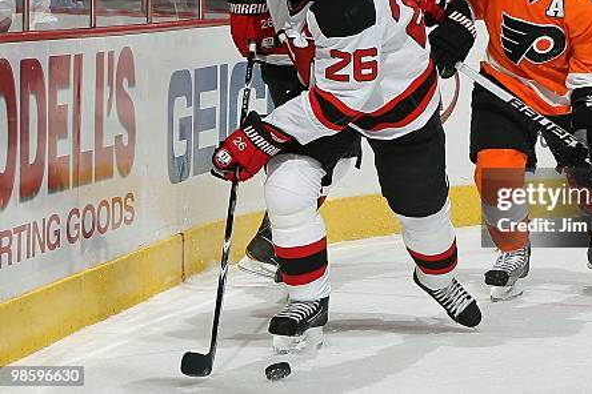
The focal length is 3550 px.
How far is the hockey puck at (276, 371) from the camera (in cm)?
753.9
